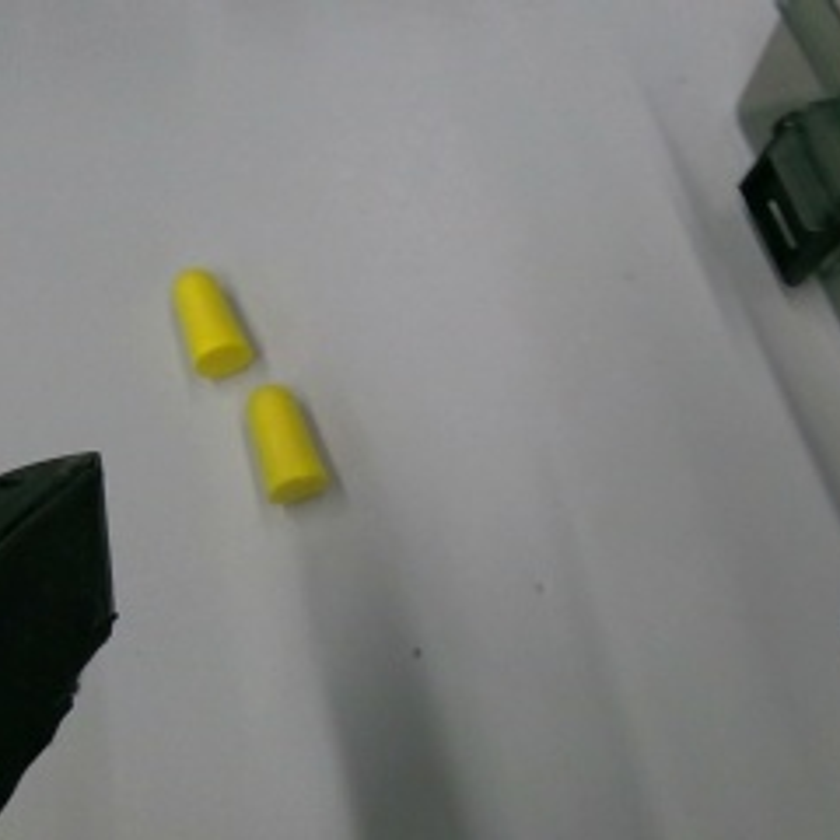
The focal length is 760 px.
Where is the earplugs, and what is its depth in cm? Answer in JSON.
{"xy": [288, 449], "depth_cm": 15.2}
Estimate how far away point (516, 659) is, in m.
0.15
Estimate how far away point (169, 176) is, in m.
0.19
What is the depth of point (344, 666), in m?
0.15
